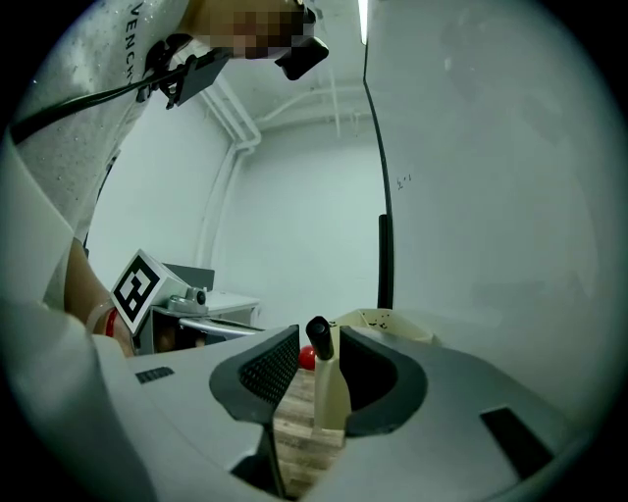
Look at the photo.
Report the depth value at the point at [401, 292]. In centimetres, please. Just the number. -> 18.6
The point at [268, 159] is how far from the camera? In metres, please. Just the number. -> 2.069
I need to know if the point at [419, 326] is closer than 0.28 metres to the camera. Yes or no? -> Yes
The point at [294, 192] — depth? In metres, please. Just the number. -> 1.853
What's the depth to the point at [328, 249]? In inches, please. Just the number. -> 64.8
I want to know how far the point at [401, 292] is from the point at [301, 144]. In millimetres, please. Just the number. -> 2505
